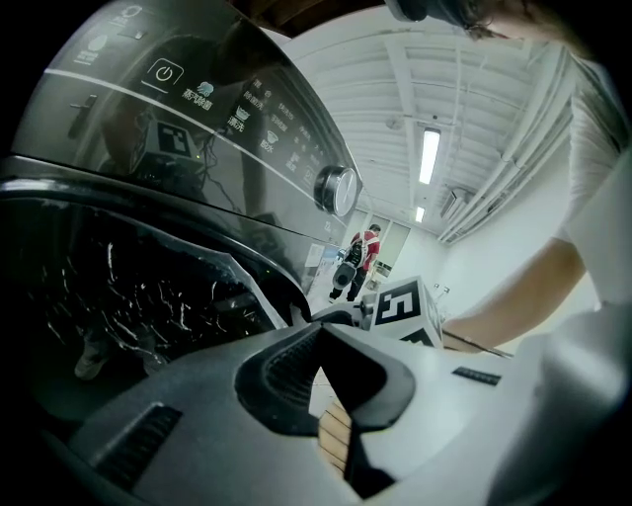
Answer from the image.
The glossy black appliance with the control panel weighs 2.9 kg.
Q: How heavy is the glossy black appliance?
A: 2.9 kg
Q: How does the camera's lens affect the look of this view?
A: It gives a wide fisheye view with curved lines and dark corners.
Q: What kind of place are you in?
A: You are indoors in a room with white walls and a white ceiling with exposed beams and pipes.
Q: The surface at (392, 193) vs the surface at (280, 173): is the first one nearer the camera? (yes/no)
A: no
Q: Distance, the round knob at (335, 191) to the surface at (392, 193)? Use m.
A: ~4.35m
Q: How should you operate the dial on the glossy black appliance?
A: Grip it gently around its rim and turn it slowly without pushing hard on the panel.
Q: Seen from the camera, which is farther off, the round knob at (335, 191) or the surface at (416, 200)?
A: The surface at (416, 200) sits farther back.
